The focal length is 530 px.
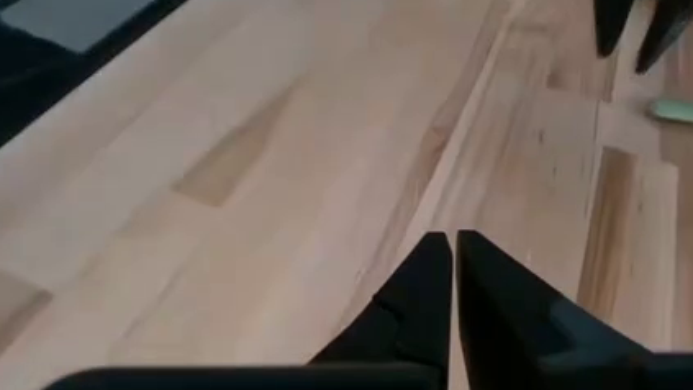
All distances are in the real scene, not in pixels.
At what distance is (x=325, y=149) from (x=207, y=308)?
0.108 metres

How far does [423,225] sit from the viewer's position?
0.895 feet

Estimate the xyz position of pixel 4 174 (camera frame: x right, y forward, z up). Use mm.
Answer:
(-181, 301, 11)

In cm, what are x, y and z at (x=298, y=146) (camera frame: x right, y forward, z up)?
(-2.6, 30.9, 2.8)

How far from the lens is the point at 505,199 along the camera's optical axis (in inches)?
11.06

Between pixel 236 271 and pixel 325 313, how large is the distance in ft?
0.158

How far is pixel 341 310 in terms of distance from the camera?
9.64 inches

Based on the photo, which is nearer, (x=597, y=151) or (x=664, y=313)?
(x=664, y=313)

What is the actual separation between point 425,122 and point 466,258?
240 millimetres

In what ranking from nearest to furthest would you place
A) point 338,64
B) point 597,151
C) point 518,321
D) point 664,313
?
point 518,321
point 664,313
point 597,151
point 338,64

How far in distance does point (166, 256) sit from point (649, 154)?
0.274 m

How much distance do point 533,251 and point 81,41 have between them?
32.6cm

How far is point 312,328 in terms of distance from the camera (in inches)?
9.47

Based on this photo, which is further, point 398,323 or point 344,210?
point 344,210

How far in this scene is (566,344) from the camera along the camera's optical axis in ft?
0.196

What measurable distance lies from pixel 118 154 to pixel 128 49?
9.9 centimetres

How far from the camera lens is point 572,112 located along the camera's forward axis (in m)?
0.322

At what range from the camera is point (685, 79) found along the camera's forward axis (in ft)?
1.117

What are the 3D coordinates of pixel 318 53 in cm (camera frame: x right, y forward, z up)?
(-1.8, 36.4, 9.8)

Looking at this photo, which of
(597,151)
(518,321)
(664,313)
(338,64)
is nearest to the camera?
(518,321)

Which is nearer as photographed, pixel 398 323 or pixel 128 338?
pixel 398 323

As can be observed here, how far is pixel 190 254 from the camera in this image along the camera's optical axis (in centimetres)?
26.7

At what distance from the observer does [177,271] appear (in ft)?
0.856
